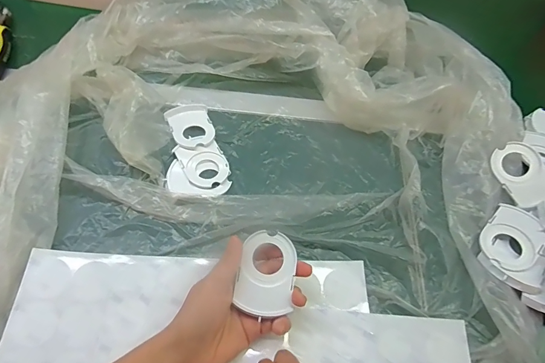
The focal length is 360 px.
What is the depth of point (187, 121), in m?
0.469
